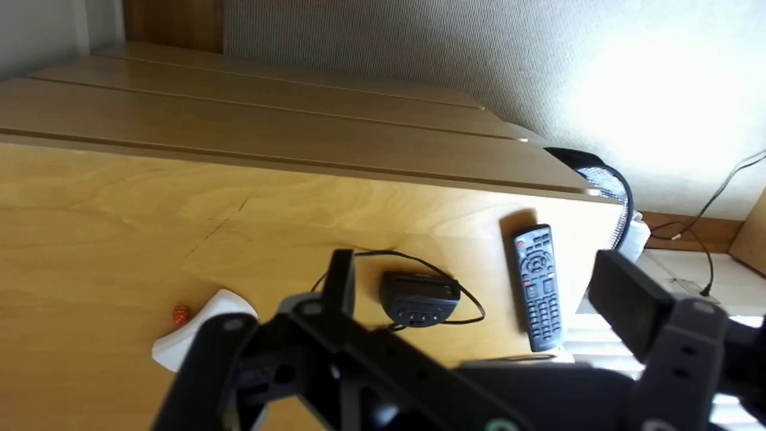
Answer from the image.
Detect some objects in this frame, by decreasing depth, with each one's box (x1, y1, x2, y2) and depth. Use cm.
- white plastic object: [618, 211, 651, 263], 115.6 cm
- black remote control: [513, 224, 563, 352], 53.8 cm
- small orange object: [172, 306, 190, 326], 52.5 cm
- black electronic device: [379, 272, 460, 327], 52.4 cm
- white plastic object: [152, 289, 257, 372], 52.1 cm

